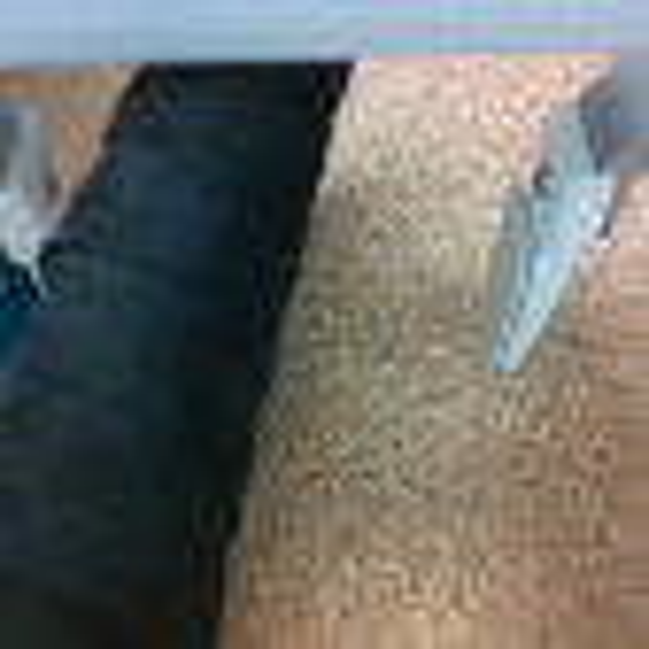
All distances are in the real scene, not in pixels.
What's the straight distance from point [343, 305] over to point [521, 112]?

4.1 inches

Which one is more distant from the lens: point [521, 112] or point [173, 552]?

Point [521, 112]

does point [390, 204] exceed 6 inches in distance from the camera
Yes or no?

Yes

